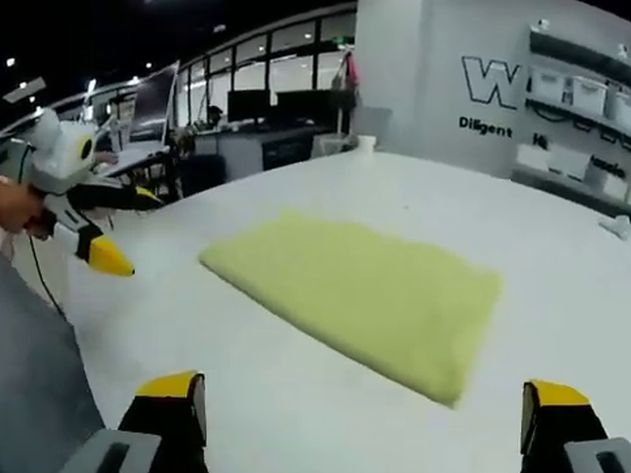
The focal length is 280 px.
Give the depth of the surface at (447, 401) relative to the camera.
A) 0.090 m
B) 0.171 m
B) 0.171 m
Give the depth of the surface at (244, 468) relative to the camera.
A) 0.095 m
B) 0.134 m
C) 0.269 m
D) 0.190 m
B) 0.134 m
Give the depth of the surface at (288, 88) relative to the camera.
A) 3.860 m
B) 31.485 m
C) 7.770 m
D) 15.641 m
A) 3.860 m
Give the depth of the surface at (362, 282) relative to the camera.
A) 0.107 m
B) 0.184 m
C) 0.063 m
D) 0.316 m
D) 0.316 m
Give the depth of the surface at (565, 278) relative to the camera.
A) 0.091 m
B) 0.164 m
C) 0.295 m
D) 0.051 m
C) 0.295 m
